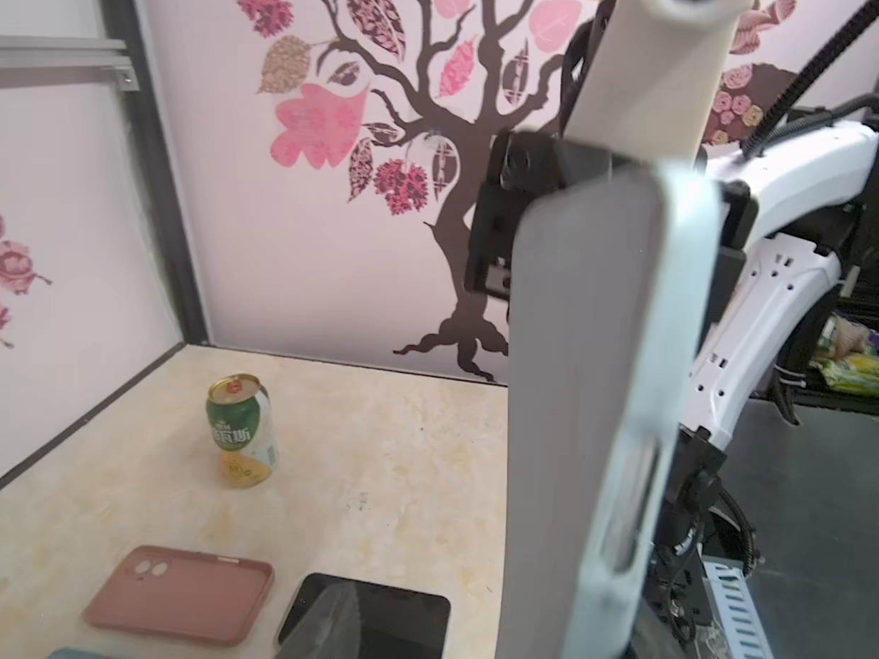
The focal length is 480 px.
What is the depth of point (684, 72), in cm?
16.0
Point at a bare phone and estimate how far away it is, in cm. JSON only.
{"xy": [402, 615], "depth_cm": 44.7}
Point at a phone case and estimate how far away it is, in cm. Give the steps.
Location: (178, 594)
Opposite edges: (105, 583), (261, 606)
Size in pixels = √((261 - 105)² + (606 - 583)²) = 158 px
Real size ≈ 15.4 cm
Distance = focal length · real size / size in pixels = 480 · 15.4 / 158 = 46.8 cm
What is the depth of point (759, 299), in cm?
44.7
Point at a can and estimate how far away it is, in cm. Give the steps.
Location: (240, 401)
Opposite edges: (231, 375), (255, 484)
Size in pixels = √((255 - 231)² + (484 - 375)²) = 112 px
Real size ≈ 12.5 cm
Distance = focal length · real size / size in pixels = 480 · 12.5 / 112 = 53.6 cm
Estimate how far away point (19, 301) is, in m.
0.622
